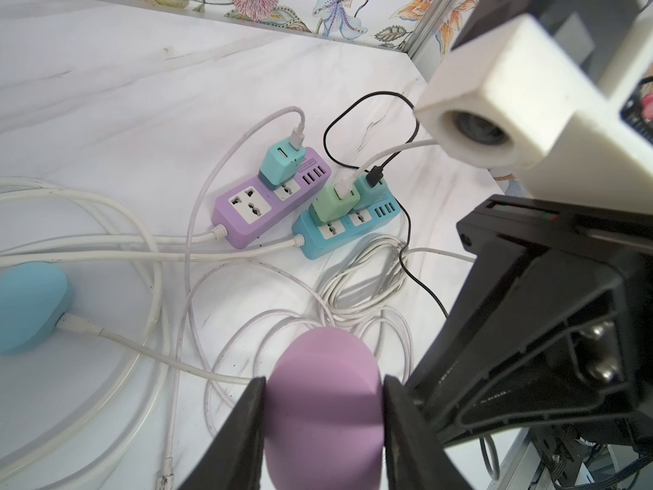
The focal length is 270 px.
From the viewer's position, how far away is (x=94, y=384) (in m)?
0.203

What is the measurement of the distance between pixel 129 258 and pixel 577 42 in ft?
0.949

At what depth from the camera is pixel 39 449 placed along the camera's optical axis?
0.582 feet

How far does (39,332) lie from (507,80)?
28.0cm

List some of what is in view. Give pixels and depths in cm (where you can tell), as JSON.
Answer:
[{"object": "blue power strip", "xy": [340, 231], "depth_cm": 32.9}, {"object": "black cable", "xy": [384, 93]}, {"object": "blue case", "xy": [17, 308], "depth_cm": 18.5}, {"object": "teal charger", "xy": [370, 186], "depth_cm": 31.1}, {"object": "purple power strip", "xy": [264, 204], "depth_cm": 29.7}]

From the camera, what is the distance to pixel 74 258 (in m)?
0.219

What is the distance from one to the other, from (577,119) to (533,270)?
2.04 inches

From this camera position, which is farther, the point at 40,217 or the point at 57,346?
the point at 40,217

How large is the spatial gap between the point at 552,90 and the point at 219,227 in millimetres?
271

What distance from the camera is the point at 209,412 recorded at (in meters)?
0.226

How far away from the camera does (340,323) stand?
295 millimetres

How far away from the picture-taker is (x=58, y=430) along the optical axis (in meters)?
0.187

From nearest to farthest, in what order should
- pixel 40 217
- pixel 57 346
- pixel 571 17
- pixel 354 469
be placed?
pixel 571 17 → pixel 354 469 → pixel 57 346 → pixel 40 217

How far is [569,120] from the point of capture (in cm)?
7.0

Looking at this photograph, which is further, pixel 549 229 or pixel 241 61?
pixel 241 61

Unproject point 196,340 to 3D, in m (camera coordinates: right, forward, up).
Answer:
(-0.112, 0.239, -0.077)

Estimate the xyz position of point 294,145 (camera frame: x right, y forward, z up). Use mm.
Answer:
(-33, 283, 97)

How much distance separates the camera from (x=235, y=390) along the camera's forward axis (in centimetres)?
24.0
